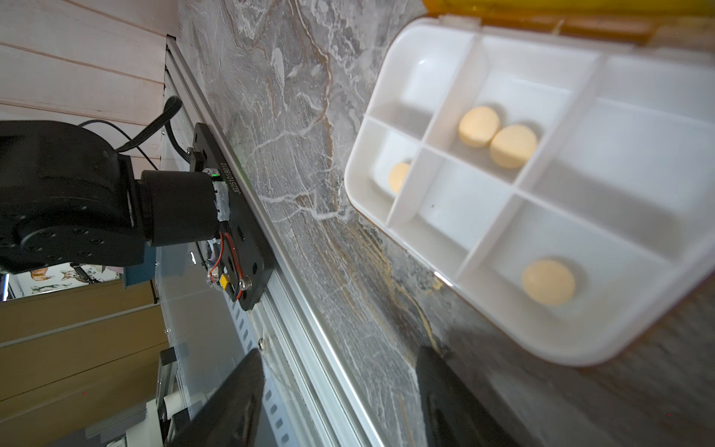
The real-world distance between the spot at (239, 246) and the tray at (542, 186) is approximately 201 millimetres.
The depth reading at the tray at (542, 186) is 73 millimetres.
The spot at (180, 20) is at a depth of 320 millimetres.
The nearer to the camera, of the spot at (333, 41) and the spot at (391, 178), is the spot at (391, 178).
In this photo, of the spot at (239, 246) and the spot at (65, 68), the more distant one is the spot at (65, 68).
